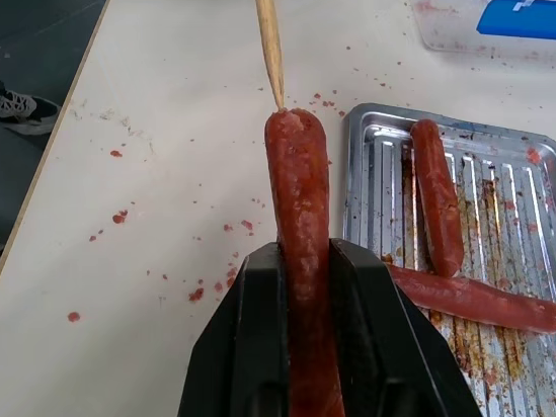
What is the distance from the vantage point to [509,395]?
0.18 meters

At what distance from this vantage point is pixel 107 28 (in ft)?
0.83

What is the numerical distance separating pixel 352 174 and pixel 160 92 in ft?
0.40

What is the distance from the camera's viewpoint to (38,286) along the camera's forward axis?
0.17 meters

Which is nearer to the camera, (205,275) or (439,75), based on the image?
(205,275)

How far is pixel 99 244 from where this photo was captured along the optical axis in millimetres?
188

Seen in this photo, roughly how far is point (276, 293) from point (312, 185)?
0.099ft

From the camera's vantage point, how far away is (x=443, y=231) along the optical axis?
0.20 metres

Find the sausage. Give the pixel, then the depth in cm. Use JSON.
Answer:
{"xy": [300, 239], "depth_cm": 8.9}

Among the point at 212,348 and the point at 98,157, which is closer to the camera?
the point at 212,348

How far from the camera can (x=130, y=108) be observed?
8.93 inches

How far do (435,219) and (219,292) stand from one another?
0.373ft

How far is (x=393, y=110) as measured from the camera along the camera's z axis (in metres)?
0.24

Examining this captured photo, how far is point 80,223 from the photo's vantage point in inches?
7.55

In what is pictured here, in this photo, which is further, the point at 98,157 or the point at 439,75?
the point at 439,75

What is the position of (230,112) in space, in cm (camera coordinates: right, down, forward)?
(-2.7, -5.5, 23.3)

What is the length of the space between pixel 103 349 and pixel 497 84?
0.955 feet

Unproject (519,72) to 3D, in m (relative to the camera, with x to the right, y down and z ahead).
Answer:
(0.175, -0.099, 0.285)
